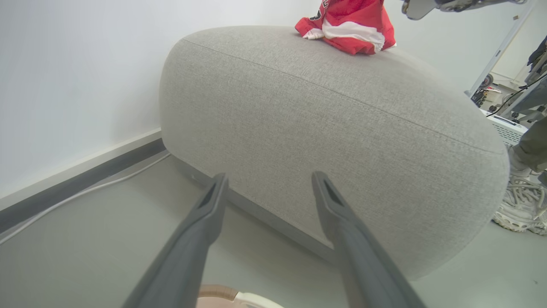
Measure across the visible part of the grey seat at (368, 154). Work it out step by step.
True size ≈ 50.9 cm
Opposite edges: (159, 88), (501, 196)
Size in the image = √((501 - 159)² + (196 - 88)²) = 359 px
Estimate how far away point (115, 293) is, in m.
0.31
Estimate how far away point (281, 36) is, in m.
0.35
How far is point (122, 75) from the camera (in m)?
0.42
